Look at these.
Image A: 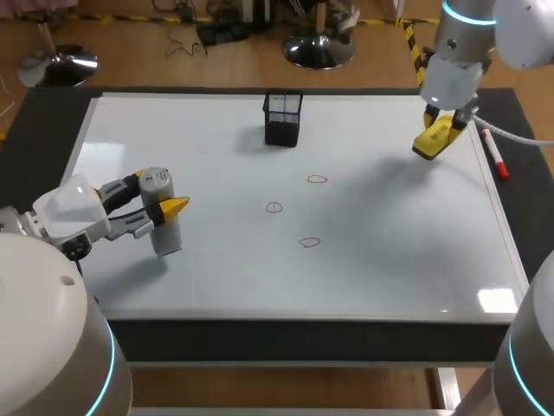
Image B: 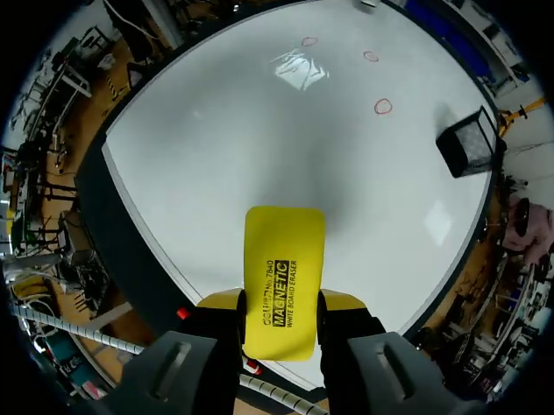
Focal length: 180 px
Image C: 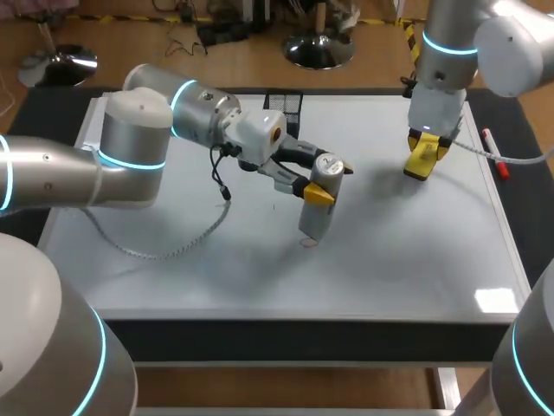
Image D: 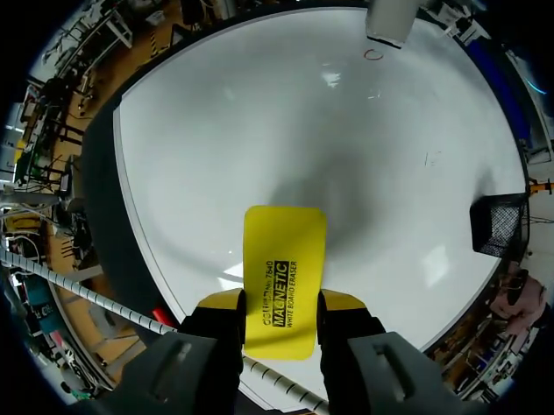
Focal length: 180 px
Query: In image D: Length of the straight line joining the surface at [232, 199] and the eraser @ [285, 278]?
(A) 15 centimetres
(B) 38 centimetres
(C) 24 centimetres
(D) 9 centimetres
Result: D
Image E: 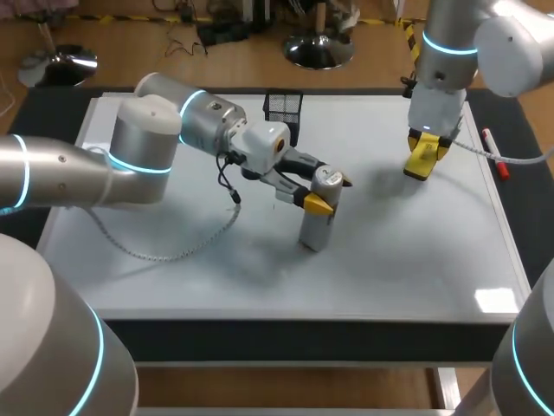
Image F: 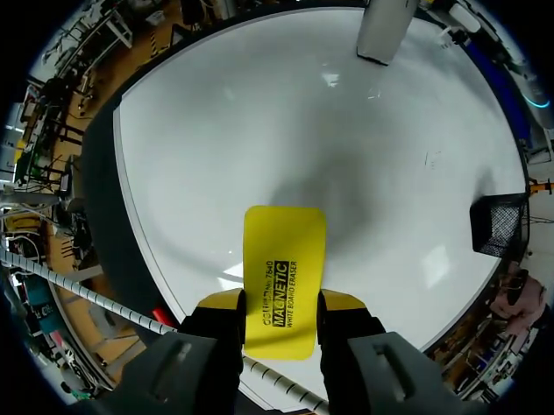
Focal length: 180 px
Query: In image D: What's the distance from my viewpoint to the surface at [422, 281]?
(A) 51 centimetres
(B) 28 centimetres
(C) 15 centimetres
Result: C
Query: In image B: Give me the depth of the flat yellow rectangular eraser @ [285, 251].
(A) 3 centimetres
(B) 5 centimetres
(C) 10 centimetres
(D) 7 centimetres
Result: C
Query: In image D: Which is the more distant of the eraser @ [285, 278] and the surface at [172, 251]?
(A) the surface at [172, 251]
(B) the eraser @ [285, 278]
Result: A
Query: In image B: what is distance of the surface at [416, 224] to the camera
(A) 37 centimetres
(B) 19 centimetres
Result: B
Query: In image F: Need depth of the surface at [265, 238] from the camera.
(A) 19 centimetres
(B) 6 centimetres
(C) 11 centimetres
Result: C
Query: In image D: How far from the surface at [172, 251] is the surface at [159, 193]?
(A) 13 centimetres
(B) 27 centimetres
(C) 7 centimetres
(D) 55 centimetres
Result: C
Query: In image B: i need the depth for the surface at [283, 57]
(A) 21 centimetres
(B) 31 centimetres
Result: A
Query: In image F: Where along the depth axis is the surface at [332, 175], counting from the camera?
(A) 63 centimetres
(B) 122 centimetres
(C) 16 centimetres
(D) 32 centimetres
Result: C
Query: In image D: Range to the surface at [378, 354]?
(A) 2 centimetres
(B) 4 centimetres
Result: B
